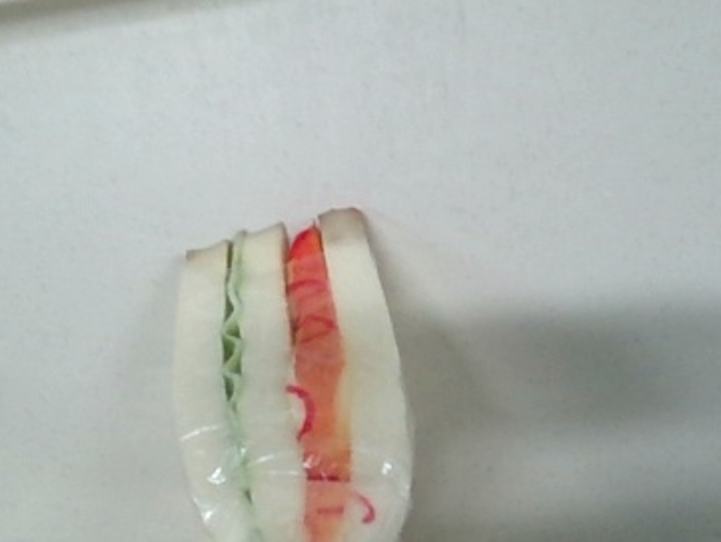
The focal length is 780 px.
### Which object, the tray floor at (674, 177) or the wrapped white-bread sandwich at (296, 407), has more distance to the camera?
the tray floor

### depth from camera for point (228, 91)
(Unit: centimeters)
20.9 centimeters

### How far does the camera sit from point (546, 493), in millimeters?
208 millimeters

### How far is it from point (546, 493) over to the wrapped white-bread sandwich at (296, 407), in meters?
0.087 meters

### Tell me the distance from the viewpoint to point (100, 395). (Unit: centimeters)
21.8 centimeters

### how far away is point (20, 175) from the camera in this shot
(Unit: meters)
0.215 meters

